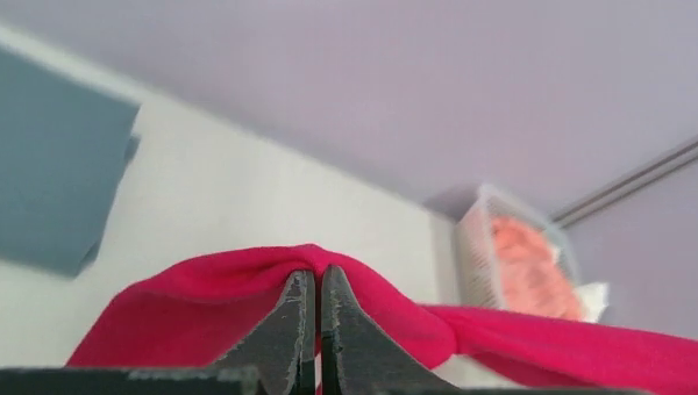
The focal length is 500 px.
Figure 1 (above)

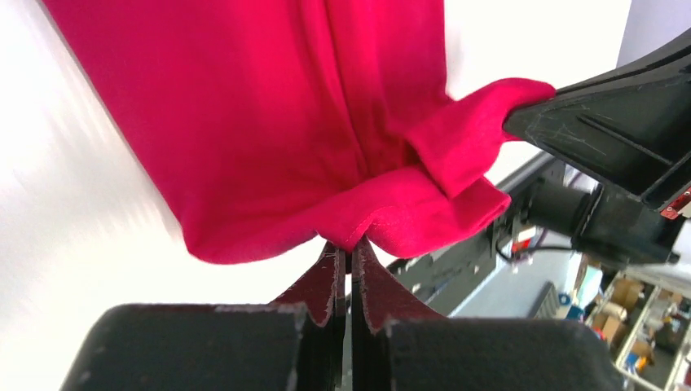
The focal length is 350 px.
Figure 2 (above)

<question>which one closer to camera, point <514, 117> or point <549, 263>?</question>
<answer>point <514, 117></answer>
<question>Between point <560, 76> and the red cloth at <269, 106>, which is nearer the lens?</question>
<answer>red cloth at <269, 106></answer>
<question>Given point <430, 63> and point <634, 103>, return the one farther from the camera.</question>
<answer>point <430, 63></answer>
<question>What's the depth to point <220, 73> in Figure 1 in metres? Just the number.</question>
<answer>0.699</answer>
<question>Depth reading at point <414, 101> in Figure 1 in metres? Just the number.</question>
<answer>0.769</answer>
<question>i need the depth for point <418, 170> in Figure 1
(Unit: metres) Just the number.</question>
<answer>0.897</answer>
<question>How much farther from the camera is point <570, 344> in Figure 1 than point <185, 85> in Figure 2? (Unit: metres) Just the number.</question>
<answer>0.040</answer>
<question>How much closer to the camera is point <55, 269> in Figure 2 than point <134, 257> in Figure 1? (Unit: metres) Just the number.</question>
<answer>0.403</answer>
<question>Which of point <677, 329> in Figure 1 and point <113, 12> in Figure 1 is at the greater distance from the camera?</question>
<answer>point <677, 329> in Figure 1</answer>
